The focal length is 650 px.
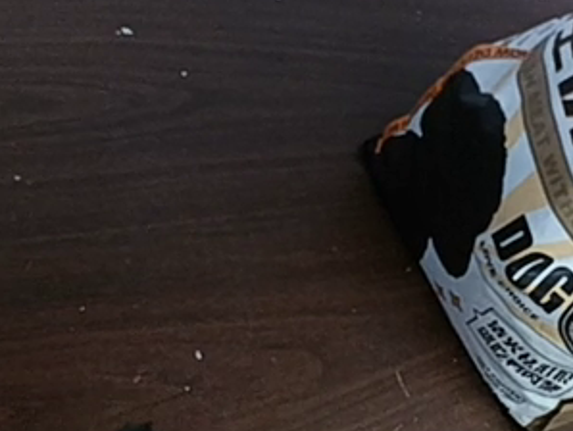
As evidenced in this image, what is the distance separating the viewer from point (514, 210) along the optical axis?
12.05 inches

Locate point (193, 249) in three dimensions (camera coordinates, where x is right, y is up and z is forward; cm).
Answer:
(-5.8, -2.1, 40.0)

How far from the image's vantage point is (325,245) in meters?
0.43

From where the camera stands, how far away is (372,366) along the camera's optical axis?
1.318 feet

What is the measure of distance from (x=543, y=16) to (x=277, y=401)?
1.703 ft

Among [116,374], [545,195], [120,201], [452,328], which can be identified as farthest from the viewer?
[452,328]

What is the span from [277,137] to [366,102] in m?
0.09

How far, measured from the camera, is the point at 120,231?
389 mm

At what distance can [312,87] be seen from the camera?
491 mm

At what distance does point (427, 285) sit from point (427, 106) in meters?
0.13

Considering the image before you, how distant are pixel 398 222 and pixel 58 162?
0.756 feet

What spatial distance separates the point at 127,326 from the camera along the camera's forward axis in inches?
14.38

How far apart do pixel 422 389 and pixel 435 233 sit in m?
0.10

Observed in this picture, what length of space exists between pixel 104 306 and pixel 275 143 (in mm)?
169

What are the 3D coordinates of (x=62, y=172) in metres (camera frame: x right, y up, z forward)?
(-0.141, 0.024, 0.392)

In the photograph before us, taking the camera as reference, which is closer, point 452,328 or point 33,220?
point 33,220

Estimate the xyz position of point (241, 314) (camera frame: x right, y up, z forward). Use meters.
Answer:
(-0.028, -0.060, 0.391)

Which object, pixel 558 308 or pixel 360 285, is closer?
pixel 558 308

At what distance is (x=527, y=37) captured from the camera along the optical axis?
32.1 cm

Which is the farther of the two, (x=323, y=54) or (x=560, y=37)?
(x=323, y=54)

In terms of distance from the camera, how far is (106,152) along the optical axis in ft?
1.34

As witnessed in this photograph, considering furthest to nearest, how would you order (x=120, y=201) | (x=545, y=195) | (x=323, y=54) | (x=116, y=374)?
(x=323, y=54) → (x=120, y=201) → (x=116, y=374) → (x=545, y=195)

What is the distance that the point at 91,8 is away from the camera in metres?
0.45
